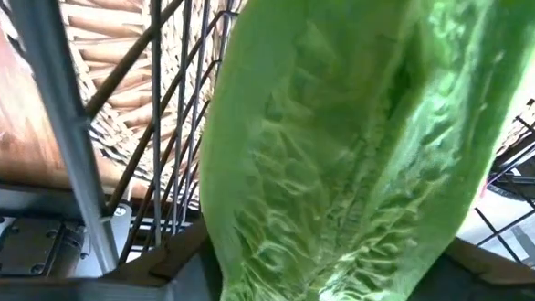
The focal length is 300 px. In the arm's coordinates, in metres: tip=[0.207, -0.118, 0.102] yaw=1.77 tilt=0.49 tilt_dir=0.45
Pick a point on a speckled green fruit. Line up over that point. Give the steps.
Speckled green fruit: pixel (367, 86)
Going straight down, the gripper lands at: (306, 214)
Gap right in the image ≈ 0.005 m
Gap up in the image ≈ 0.062 m
Image right, in the arm's axes = (cos(yaw), sin(yaw)) = (cos(1.77), sin(1.77)) = (-0.198, 0.980)
Image up, in the arm's axes = (-sin(yaw), cos(yaw)) = (-0.980, -0.198)
Move = gap right × image right + gap up × image up = 0.005 × (-0.198, 0.980) + 0.062 × (-0.980, -0.198) = (-0.062, -0.007) m
Goal = tip + move = (0.207, -0.118) + (-0.062, -0.007) = (0.145, -0.125) m
Length of the move = √((-0.062)² + (-0.007)²) = 0.062 m
Lined up before moving (within 0.02 m)? 0.062 ≥ 0.02, so no
